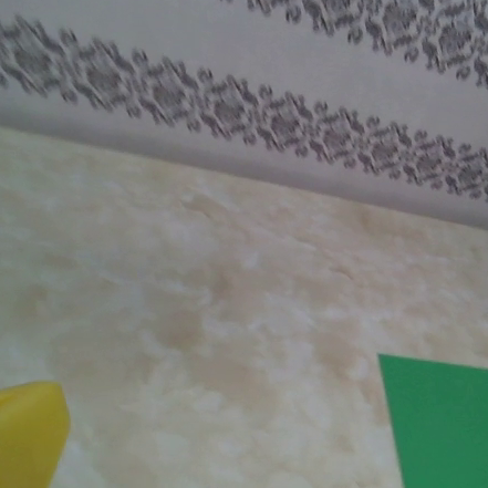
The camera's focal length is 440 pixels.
Operator: Is the green paper at 444,405 within a radius of 60 centimetres around the gripper fingertips?
Robot: yes
